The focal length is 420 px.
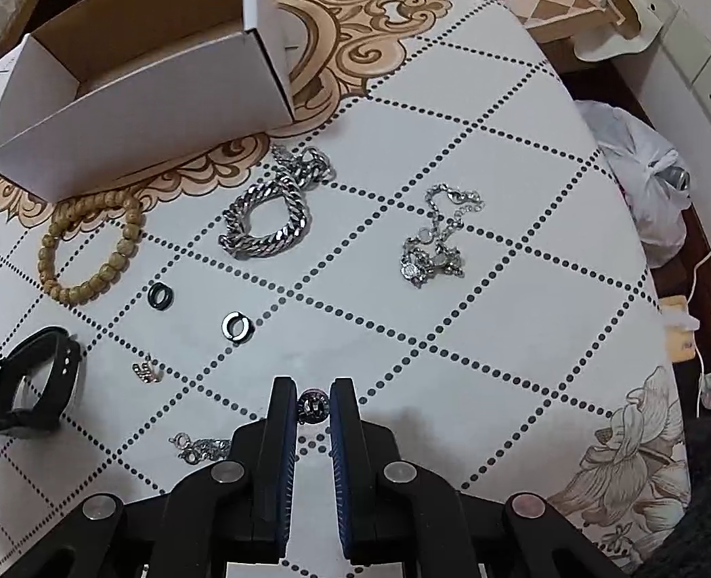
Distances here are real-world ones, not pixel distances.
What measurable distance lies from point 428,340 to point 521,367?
0.043 metres

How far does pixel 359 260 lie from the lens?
0.629ft

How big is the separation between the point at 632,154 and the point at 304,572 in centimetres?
61.6

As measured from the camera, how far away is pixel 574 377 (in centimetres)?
16.5

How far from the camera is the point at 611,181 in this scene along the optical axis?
186mm

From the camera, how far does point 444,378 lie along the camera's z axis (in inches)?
6.83

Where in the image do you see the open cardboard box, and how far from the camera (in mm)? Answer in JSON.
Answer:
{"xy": [152, 94], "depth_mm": 169}

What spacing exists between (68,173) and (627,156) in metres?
0.631

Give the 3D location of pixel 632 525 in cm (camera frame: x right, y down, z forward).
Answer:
(13.5, 11.0, 14.2)

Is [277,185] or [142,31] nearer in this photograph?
[277,185]

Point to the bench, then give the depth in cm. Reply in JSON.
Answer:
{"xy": [552, 5], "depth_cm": 49.5}

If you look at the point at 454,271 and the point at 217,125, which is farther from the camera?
the point at 217,125

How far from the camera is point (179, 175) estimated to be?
0.219 m

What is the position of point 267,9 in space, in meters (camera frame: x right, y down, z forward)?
(-0.044, -0.152, 0.186)

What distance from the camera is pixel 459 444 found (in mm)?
165

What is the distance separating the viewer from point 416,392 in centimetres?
17.3

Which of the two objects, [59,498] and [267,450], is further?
[59,498]

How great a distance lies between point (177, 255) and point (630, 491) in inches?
10.09

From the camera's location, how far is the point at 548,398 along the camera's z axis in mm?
165
